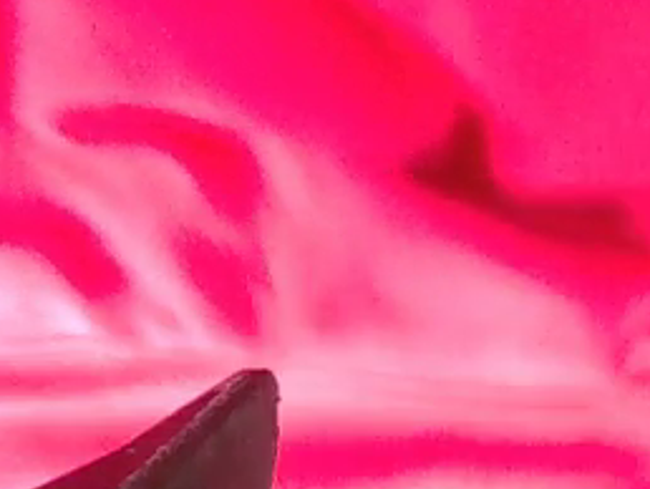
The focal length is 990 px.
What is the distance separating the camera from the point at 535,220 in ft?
0.471

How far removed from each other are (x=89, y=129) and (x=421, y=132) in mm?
51

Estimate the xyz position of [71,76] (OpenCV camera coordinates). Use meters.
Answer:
(-0.036, -0.024, 0.151)

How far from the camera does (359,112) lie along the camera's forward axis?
141 mm

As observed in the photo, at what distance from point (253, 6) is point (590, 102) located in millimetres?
47

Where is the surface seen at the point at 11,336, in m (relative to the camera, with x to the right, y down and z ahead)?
(-0.053, 0.016, 0.180)

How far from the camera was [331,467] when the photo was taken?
18.7cm

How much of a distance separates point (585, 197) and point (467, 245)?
19mm

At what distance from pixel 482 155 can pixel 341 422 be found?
65mm

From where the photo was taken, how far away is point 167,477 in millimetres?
107

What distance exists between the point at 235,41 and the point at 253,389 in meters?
0.048

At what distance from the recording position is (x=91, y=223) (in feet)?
0.546

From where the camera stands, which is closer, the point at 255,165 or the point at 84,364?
the point at 255,165

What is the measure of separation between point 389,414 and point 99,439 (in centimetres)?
5.8

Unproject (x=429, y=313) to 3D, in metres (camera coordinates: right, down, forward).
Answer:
(0.017, 0.011, 0.156)

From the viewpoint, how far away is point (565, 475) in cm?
17.8

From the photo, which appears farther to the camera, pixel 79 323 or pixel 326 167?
pixel 79 323

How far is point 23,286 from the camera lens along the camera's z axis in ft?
0.565

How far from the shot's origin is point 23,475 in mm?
210

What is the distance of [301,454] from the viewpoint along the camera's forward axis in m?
0.187
